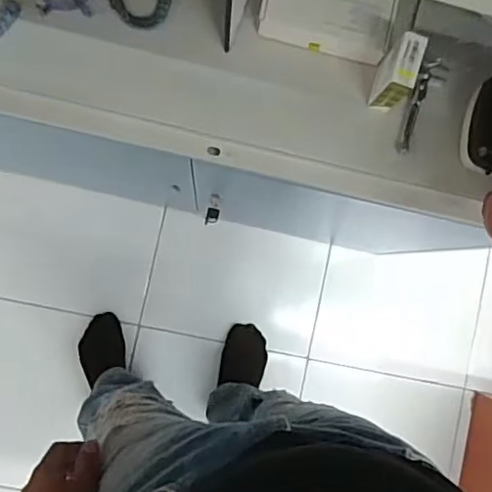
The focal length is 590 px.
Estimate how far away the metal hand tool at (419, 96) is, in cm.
65.9
